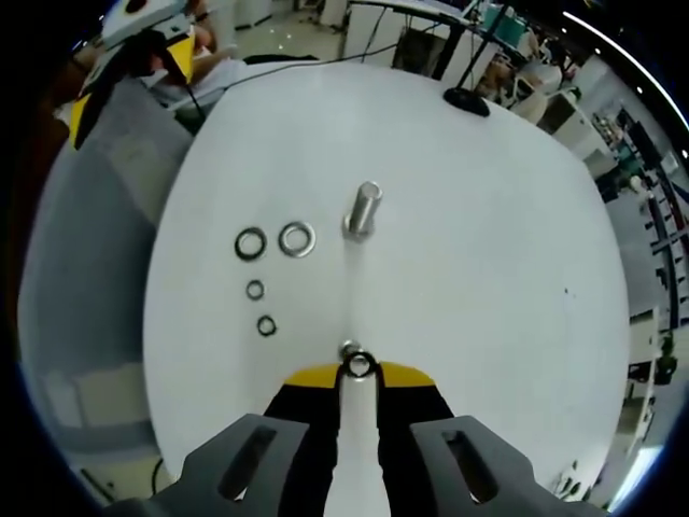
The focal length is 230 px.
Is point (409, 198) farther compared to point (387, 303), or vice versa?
point (409, 198)

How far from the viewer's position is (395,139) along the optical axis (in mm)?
272

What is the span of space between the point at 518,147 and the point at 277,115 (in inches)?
18.08

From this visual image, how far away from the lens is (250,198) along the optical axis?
0.714 feet

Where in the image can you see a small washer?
(357, 363)

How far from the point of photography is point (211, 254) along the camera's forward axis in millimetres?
195

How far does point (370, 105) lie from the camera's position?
0.29 meters

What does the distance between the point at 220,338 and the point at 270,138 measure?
0.24 meters

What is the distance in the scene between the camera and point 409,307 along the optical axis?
208 mm

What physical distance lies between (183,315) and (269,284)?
9.7 cm

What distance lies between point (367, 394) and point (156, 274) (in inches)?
9.73

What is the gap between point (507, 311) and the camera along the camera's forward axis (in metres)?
0.22

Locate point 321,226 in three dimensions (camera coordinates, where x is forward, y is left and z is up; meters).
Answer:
(0.219, 0.030, 0.036)

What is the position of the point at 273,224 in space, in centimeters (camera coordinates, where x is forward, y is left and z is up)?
(21.3, 7.6, 3.8)

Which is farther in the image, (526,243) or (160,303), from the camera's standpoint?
(526,243)

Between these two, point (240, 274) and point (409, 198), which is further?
point (409, 198)

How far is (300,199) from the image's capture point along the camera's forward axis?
22.5 centimetres

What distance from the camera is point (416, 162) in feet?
0.87
